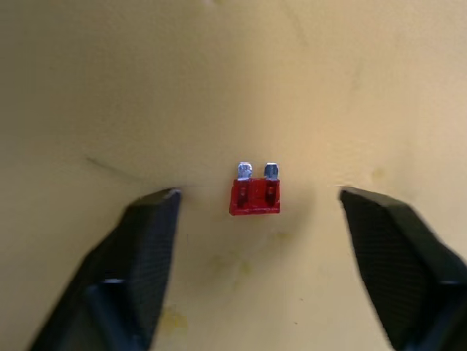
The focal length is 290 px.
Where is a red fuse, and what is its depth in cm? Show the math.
Pixel: (255, 196)
Endpoints: (231, 189), (279, 189)
Size in the image = 279 - 231 = 48 px
Actual size ≈ 1.8 cm
Distance from the camera = focal length · actual size / size in the image = 290 · 1.8 / 48 = 10.9 cm
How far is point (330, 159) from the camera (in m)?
0.114
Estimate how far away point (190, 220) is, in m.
0.101
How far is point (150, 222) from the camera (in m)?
0.072
